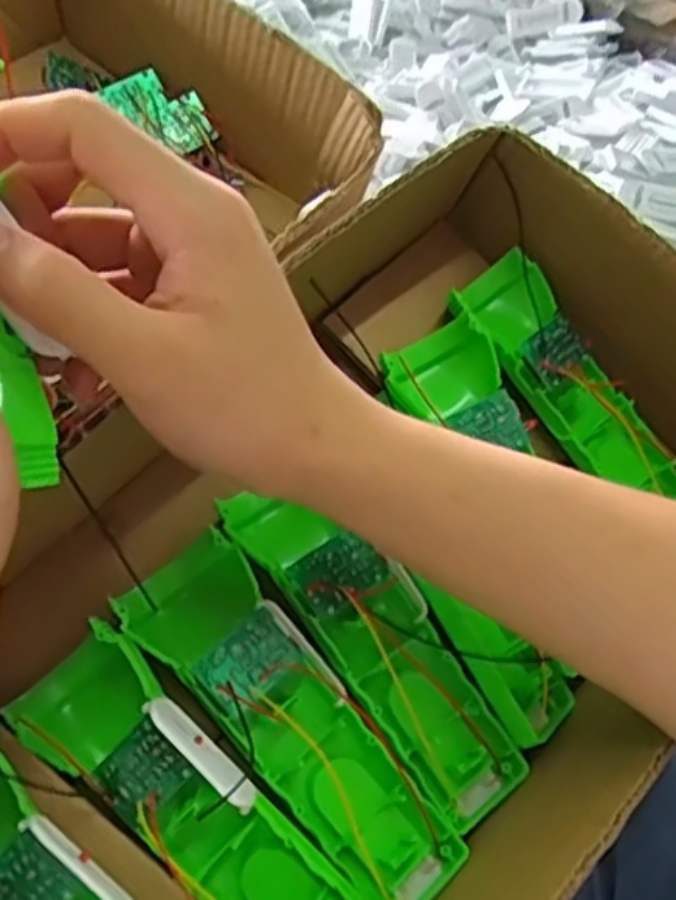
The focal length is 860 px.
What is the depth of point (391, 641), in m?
0.33
